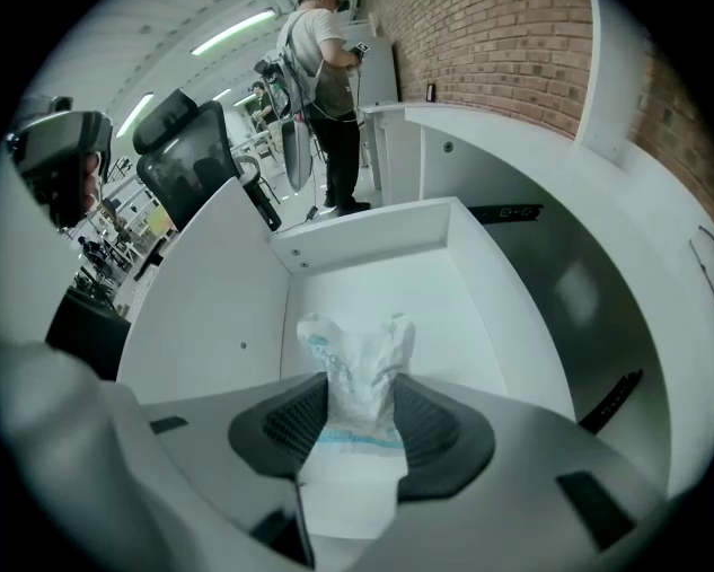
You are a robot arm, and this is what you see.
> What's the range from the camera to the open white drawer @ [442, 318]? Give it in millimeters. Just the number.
213
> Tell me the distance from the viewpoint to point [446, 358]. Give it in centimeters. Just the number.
18.7
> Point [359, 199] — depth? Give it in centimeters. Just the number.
153.2
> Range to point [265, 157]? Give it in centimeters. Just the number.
249.2
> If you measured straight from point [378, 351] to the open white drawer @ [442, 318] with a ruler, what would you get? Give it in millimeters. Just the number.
149
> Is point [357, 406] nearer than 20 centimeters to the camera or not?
Yes.
